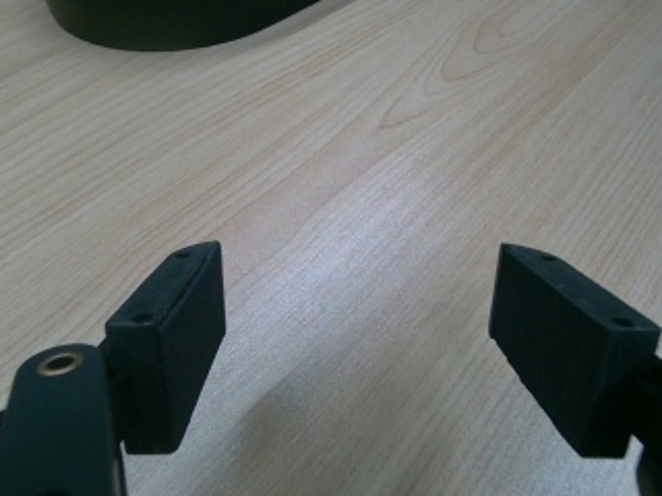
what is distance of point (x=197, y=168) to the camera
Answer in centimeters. 16.7
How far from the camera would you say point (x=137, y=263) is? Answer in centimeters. 14.1
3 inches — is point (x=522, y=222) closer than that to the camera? No.
